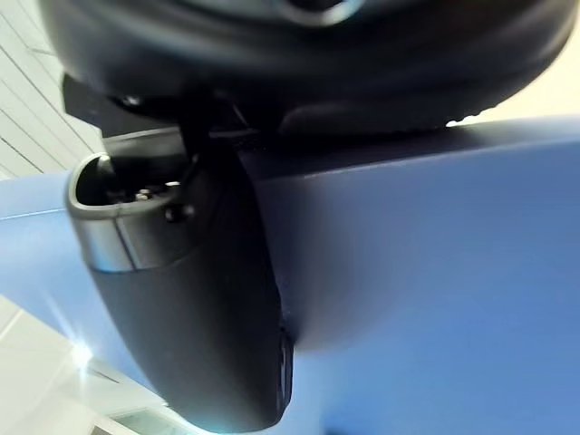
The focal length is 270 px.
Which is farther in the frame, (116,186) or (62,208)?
(62,208)

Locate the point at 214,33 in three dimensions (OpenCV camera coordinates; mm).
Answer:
(-12, -28, 41)

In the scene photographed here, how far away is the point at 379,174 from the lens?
0.066 meters

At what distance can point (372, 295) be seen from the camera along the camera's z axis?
0.280ft

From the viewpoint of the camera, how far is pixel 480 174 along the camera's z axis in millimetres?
63

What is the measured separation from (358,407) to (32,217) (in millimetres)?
149

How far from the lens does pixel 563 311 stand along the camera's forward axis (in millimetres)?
84

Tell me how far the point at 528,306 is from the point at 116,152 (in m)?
0.114

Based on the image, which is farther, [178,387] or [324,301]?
[324,301]

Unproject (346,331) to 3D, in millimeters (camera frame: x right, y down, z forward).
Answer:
(18, 38, 95)

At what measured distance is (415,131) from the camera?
6.5 centimetres

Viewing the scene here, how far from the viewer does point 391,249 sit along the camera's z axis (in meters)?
0.076

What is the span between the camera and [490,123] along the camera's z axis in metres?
0.065

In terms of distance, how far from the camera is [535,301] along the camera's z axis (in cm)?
8.1

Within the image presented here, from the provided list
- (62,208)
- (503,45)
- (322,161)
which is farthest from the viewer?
(62,208)

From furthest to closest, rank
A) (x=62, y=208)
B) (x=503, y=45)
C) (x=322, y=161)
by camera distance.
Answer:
(x=62, y=208) → (x=322, y=161) → (x=503, y=45)

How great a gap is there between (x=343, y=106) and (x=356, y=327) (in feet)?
0.236

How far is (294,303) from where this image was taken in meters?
0.089

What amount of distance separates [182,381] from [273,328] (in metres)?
0.025

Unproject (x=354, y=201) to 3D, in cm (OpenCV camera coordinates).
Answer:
(1.5, -0.5, 7.0)

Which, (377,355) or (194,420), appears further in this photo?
(377,355)

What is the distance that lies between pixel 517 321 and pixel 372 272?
0.162 ft

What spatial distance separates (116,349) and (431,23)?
17.8cm
